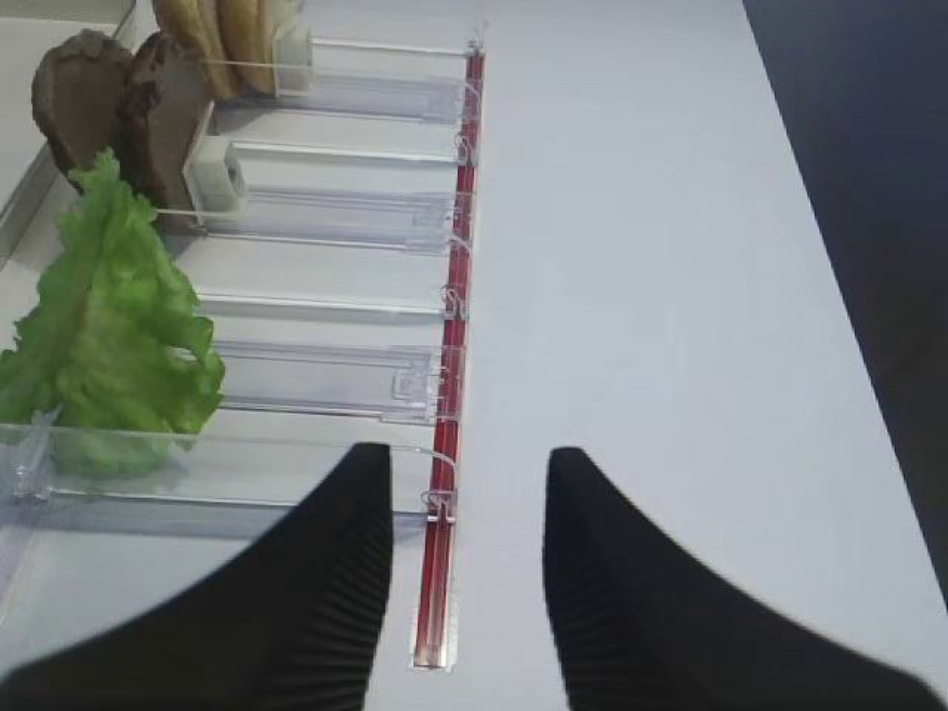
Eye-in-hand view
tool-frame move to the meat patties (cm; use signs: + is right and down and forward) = -15.0, -4.4, 22.7
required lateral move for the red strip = left
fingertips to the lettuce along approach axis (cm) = 14.9
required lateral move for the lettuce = left
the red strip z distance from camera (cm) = 33.8
